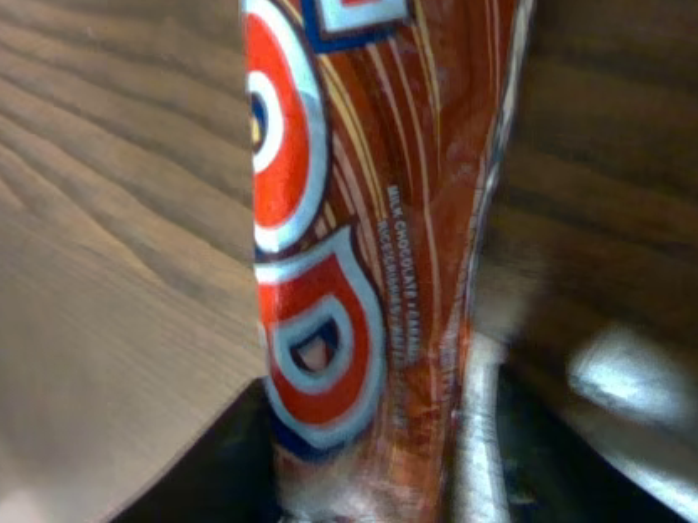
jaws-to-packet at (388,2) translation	Right by 0.002 m, up by 0.068 m, back by 0.007 m.
